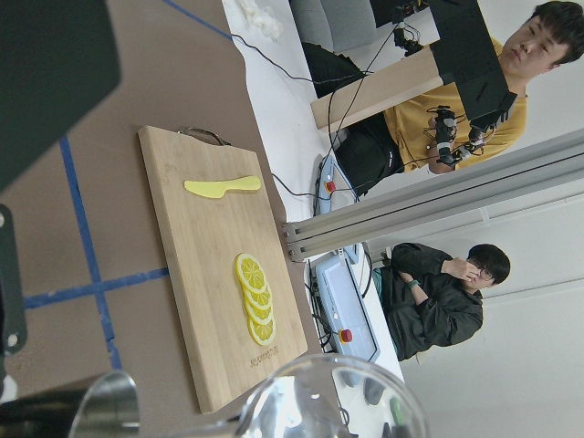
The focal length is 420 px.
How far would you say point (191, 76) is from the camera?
63.0 cm

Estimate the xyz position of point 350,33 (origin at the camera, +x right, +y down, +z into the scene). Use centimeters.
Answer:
(31.7, -101.5, 232.3)

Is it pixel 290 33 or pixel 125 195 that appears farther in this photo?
pixel 290 33

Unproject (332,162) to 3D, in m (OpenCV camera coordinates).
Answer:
(0.121, -0.167, 1.292)

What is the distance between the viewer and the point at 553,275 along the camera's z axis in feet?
7.296

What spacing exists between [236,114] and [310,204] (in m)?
0.459

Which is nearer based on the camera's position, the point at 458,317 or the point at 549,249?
the point at 458,317

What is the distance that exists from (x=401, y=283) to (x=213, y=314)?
164.9cm

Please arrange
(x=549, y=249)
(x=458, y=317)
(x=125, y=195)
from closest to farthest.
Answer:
(x=125, y=195) → (x=458, y=317) → (x=549, y=249)

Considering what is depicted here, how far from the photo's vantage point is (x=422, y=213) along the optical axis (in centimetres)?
61.9

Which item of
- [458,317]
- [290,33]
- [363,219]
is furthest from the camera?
[458,317]

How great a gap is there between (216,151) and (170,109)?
0.083 m

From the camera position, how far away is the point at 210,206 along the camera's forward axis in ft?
1.785

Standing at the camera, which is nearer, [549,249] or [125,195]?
[125,195]

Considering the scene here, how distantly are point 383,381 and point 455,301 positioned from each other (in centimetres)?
186.9

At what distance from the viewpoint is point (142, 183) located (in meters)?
0.480

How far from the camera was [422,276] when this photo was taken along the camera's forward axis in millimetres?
2065

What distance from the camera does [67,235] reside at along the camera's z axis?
38.0cm

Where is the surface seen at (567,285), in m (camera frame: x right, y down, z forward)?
(1.432, 0.354, 2.200)

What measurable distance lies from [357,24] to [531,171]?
2.012 metres

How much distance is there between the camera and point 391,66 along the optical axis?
4.123 ft

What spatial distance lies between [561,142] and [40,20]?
2.010ft

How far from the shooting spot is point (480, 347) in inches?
94.39
